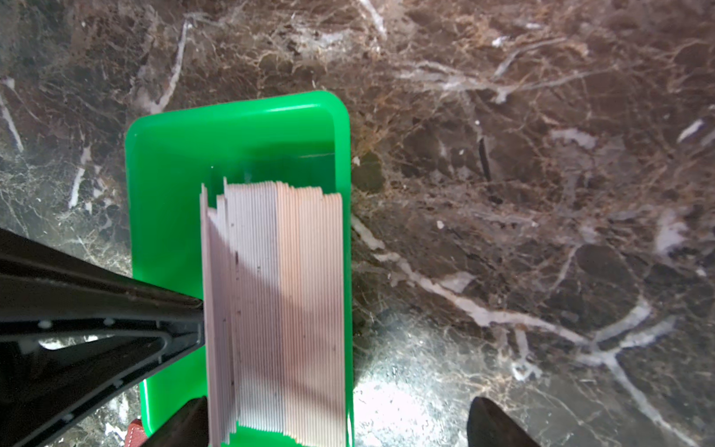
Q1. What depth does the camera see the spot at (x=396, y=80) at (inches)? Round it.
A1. 5 in

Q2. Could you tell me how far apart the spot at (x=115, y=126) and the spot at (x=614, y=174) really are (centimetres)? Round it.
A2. 25 cm

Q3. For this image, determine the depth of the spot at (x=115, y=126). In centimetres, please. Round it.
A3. 17 cm

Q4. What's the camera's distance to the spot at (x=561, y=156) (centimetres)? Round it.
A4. 12 cm

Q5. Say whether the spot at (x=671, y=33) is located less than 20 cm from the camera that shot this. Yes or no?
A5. yes

